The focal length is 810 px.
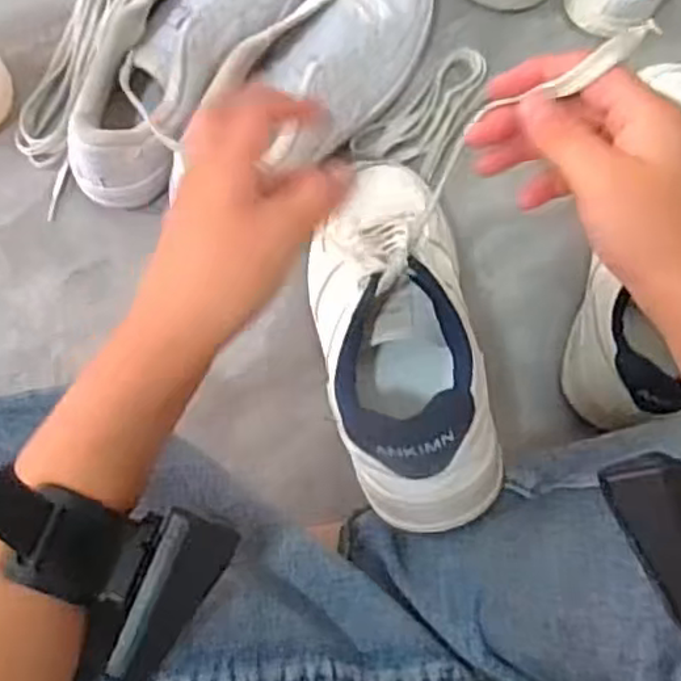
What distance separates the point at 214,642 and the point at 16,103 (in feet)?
1.381

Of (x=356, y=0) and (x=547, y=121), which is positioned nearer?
(x=547, y=121)

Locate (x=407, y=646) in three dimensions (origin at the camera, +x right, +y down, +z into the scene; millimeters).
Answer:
(31, 154, 423)

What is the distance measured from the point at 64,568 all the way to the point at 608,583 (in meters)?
0.249

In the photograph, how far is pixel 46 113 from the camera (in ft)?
1.909

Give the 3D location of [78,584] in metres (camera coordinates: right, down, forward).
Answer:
(-0.099, 0.091, 0.296)

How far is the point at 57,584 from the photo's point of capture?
28.8 cm

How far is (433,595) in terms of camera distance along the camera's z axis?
0.439 metres

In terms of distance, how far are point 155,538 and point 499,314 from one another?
0.349 m

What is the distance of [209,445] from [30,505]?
11.21 inches

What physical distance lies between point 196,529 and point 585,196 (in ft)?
0.677

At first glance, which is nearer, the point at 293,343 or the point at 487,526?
the point at 487,526

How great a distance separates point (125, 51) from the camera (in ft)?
1.693

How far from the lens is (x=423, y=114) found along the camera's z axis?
0.606 meters

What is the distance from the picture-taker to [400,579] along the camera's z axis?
0.450 m

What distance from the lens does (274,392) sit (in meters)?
0.573

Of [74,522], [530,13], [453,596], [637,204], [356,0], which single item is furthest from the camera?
[530,13]

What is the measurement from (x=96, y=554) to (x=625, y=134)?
267mm

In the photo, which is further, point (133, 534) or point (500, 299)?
point (500, 299)

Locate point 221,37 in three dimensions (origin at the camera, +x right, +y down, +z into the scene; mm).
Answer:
(-82, -205, 536)

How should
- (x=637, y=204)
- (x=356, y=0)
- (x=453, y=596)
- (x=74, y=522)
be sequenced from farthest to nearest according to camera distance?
(x=356, y=0) → (x=453, y=596) → (x=637, y=204) → (x=74, y=522)

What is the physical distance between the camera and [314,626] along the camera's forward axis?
1.332 feet

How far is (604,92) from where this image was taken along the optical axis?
35.0 cm
